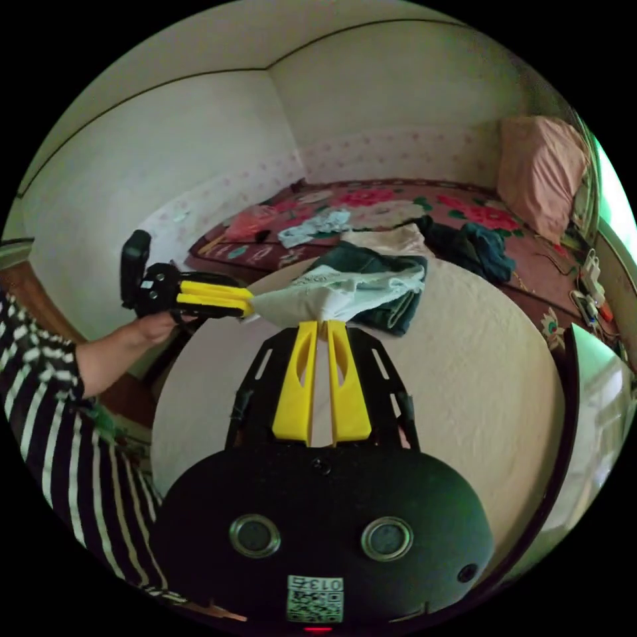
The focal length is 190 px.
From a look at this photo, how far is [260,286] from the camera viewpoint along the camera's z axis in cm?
56.2

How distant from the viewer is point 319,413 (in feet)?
0.917

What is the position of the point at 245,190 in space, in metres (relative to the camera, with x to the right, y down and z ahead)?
(-0.751, -1.341, 1.513)

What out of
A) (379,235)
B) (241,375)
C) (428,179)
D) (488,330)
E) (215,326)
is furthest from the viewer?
(428,179)

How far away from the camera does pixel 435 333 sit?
30.8 centimetres

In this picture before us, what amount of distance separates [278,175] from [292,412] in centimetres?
235.1

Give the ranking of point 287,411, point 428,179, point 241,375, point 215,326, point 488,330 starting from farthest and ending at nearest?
point 428,179 → point 215,326 → point 241,375 → point 488,330 → point 287,411

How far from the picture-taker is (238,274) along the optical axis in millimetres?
869

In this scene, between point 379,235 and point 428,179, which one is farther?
point 428,179

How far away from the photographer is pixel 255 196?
1.608 m

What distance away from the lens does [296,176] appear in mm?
1802

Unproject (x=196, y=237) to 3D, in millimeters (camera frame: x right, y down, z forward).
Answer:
(-1139, -803, 1401)

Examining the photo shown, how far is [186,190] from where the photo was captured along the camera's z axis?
1145 millimetres

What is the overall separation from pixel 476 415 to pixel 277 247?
3.081 ft

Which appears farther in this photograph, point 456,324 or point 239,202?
point 239,202

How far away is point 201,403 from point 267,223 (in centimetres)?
115.3

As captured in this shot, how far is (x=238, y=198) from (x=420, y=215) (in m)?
1.666

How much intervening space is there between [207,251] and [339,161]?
161.5 centimetres

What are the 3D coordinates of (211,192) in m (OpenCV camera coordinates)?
(-1.007, -1.224, 1.303)

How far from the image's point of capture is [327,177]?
174.7 cm

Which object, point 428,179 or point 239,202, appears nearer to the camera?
point 428,179

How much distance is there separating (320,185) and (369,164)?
1.994 feet

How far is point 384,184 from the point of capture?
51.16 inches
